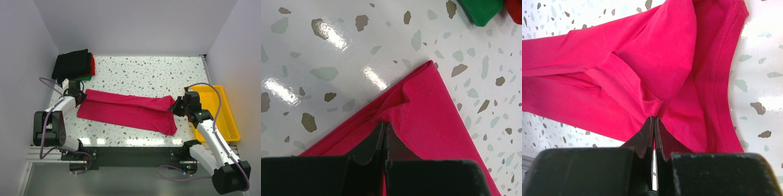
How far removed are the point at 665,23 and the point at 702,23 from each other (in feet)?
0.161

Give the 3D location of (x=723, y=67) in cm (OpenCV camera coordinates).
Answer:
(8.7, -4.2, 20.4)

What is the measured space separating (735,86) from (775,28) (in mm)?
75

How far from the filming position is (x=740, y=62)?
0.199 metres

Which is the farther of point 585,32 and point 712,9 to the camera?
point 585,32

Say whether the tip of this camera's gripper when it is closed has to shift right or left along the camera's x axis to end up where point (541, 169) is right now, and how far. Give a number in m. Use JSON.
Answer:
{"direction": "left", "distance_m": 0.021}

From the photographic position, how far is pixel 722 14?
7.51 inches

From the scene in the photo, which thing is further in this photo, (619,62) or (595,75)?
(595,75)

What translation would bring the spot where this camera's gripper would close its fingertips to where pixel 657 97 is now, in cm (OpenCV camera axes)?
(0.4, -2.2, 5.3)

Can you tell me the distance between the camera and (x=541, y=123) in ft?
1.627

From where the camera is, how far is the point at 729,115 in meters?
0.217

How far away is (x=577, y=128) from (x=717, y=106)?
34.5 cm

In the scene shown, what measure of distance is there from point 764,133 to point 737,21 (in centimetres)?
14.3

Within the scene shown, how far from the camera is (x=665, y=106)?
19.5cm

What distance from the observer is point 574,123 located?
0.404 metres

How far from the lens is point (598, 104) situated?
0.333 m

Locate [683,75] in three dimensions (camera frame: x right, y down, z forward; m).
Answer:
(0.036, -0.032, 0.205)

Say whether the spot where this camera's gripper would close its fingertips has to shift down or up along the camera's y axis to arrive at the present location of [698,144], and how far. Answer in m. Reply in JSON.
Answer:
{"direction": "down", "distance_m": 0.042}

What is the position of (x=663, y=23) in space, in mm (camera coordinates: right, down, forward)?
(10, -96, 199)

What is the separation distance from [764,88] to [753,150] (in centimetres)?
8.6

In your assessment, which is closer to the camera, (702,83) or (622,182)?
(622,182)

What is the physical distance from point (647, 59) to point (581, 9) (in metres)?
0.202

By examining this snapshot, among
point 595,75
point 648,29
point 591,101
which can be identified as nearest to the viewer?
point 648,29

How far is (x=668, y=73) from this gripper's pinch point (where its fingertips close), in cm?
8.1

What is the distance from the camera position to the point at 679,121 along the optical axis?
240 mm

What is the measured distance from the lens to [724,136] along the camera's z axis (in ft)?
0.740

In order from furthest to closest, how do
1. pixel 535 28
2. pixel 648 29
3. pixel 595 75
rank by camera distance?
pixel 535 28 > pixel 595 75 > pixel 648 29
